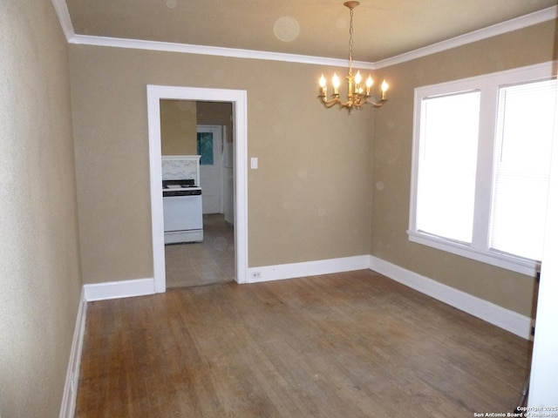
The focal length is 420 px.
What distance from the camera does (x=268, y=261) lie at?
4984 mm

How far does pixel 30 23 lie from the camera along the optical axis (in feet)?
6.27

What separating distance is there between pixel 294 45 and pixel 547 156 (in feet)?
8.32

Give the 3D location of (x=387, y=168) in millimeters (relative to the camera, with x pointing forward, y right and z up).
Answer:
(5098, 1329, 496)

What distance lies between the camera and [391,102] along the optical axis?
4941 mm

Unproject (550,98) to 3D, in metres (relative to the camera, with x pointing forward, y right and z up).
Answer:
(3.23, 2.10, 0.85)

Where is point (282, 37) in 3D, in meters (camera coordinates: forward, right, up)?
(3.95, 0.03, 1.63)

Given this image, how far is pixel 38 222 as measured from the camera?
186 centimetres

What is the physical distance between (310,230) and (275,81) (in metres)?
1.82

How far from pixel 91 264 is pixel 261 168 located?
6.78 feet

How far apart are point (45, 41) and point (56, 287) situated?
1433 mm

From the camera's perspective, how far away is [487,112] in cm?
370

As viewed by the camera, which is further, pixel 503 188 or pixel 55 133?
pixel 503 188

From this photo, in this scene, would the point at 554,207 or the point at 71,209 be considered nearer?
the point at 554,207

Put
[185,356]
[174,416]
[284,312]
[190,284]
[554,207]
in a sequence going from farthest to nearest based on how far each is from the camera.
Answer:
[190,284] > [284,312] > [185,356] > [174,416] > [554,207]

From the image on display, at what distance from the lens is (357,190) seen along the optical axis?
210 inches

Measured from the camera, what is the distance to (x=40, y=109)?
7.04ft

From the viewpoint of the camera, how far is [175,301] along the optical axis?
4.30m

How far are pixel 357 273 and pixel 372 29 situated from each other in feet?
9.61

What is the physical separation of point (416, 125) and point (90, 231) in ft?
11.8

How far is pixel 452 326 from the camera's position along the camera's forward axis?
147 inches

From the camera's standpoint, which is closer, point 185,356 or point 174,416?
point 174,416

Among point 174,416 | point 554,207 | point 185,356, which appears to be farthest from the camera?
point 185,356
